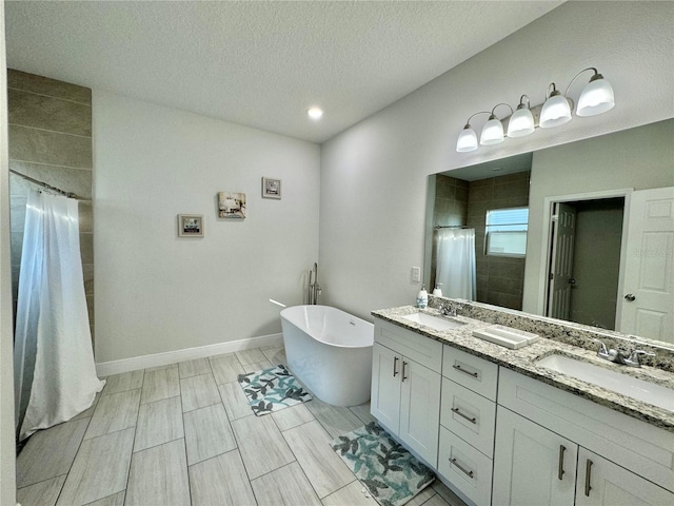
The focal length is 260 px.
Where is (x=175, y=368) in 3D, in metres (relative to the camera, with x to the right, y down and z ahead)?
(-1.70, 1.21, 2.73)

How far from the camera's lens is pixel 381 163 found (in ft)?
8.56

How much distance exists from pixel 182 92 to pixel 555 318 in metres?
3.36

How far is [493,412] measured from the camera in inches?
47.1

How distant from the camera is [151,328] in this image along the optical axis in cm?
271

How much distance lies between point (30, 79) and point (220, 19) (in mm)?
1911

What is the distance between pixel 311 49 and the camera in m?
1.80

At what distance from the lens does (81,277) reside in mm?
2141

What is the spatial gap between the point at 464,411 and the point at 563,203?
1.25m

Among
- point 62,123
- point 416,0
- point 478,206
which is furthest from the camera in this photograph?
point 62,123

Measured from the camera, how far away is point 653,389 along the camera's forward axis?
3.37ft

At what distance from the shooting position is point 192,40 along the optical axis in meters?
1.75

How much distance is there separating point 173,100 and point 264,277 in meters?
2.08

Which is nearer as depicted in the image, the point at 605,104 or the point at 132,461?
the point at 605,104

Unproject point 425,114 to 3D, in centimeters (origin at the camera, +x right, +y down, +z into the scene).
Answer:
(75, -116, 218)

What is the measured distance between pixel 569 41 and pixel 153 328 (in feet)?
12.9

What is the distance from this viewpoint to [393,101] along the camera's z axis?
8.04ft

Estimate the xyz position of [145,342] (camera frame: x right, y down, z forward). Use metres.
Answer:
(-1.98, 0.92, 2.69)

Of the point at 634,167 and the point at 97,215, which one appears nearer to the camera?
the point at 634,167

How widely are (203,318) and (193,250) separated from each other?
2.58 feet

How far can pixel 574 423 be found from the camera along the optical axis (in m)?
0.96

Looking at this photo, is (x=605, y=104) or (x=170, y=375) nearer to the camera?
(x=605, y=104)

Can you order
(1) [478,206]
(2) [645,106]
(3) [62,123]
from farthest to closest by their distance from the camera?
(3) [62,123] → (1) [478,206] → (2) [645,106]
